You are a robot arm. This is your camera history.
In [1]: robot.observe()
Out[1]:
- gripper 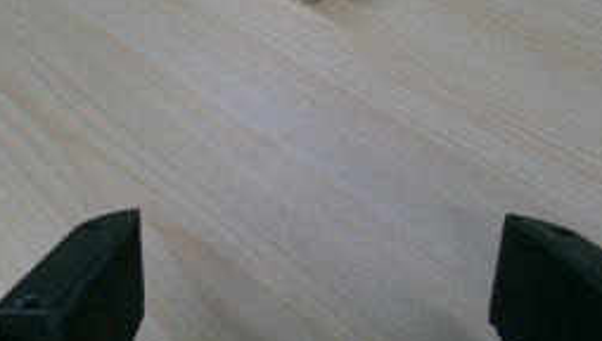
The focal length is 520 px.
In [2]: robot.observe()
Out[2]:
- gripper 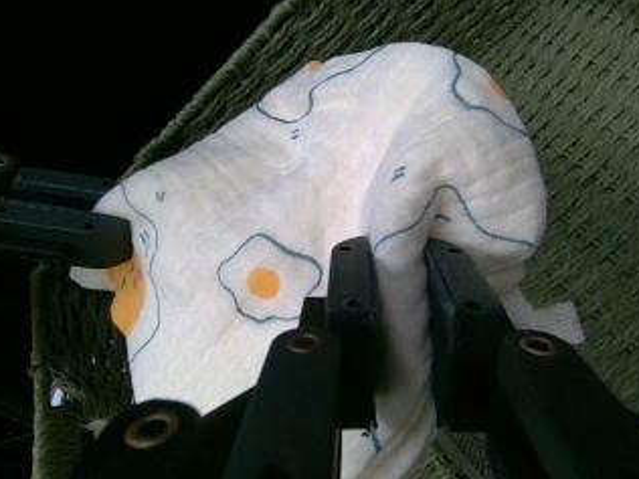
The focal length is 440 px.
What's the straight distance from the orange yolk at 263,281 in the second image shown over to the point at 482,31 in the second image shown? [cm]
25.0 cm

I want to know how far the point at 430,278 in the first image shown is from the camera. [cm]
12.4 cm

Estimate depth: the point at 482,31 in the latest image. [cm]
27.8 cm

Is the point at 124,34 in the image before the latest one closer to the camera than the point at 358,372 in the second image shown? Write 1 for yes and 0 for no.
0

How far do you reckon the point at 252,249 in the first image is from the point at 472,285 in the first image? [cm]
5.4 cm

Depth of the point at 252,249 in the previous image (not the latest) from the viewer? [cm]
13.2 cm

